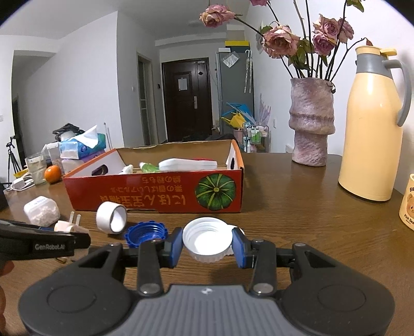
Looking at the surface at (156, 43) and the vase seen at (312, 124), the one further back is the surface at (156, 43).
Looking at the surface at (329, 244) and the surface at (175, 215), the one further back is the surface at (175, 215).
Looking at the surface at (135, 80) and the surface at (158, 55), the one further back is the surface at (158, 55).
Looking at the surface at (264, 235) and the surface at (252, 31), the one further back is the surface at (252, 31).
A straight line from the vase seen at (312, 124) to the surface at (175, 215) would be 0.4 metres long.
